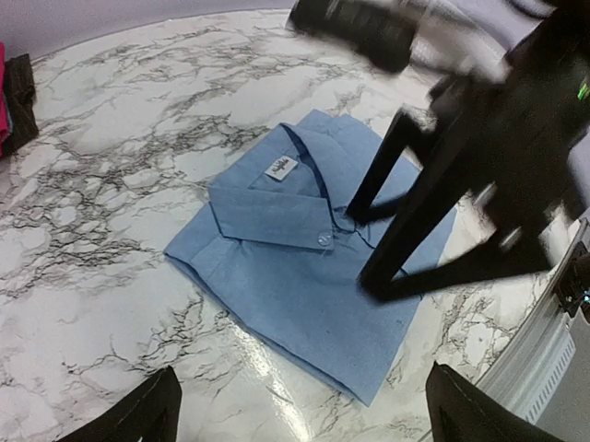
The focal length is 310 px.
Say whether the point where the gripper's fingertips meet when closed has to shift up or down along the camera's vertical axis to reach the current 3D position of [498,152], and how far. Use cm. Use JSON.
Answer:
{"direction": "up", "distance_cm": 7.8}

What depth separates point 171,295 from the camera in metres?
0.254

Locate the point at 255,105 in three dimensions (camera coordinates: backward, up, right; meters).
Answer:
(-0.379, 0.157, -0.058)

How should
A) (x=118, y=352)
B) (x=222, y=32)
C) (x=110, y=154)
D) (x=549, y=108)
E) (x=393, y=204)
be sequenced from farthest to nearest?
(x=222, y=32)
(x=110, y=154)
(x=118, y=352)
(x=393, y=204)
(x=549, y=108)

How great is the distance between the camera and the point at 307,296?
259mm

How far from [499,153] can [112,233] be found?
30.5 centimetres

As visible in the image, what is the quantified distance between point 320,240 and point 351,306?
64 millimetres

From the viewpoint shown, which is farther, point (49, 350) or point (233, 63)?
point (233, 63)

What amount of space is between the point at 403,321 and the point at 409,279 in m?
0.178

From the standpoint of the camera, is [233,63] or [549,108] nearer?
[549,108]

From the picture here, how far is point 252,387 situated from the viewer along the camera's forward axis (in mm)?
237

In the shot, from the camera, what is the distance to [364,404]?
0.824ft

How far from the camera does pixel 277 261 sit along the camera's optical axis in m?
0.264

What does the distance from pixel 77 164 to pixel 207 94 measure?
0.611 feet

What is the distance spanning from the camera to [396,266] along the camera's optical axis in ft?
0.370

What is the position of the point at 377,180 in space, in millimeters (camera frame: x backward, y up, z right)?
(-190, 29, 48)

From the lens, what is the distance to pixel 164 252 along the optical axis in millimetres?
253

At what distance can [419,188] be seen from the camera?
10.7 cm

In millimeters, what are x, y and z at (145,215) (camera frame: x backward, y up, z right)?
(-280, 12, -153)

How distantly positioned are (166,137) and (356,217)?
246 millimetres

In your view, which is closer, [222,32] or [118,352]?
[118,352]

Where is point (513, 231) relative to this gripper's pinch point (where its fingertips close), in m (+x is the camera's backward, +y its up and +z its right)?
(-0.001, 0.052, 0.075)

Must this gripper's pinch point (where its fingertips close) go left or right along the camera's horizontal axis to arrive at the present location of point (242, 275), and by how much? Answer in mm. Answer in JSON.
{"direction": "left", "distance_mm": 49}

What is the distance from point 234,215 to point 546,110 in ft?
0.790

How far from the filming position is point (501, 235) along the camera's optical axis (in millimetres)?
96

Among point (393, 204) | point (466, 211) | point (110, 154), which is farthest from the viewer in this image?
point (466, 211)

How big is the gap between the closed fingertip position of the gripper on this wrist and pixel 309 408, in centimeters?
18.0
